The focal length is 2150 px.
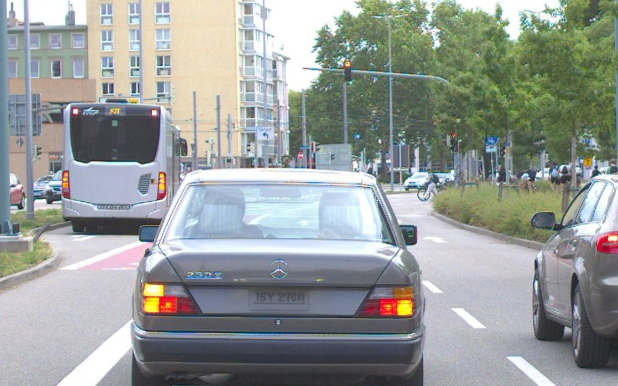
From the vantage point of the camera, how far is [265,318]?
11.3 meters

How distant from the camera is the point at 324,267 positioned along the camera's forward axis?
11.2m

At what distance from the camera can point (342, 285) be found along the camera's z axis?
11.2 metres

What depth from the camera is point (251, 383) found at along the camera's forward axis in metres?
11.3

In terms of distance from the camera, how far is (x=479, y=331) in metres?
19.1

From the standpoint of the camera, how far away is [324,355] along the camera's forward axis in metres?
11.2

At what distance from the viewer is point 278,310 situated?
11272 mm

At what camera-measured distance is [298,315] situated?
11.2 metres
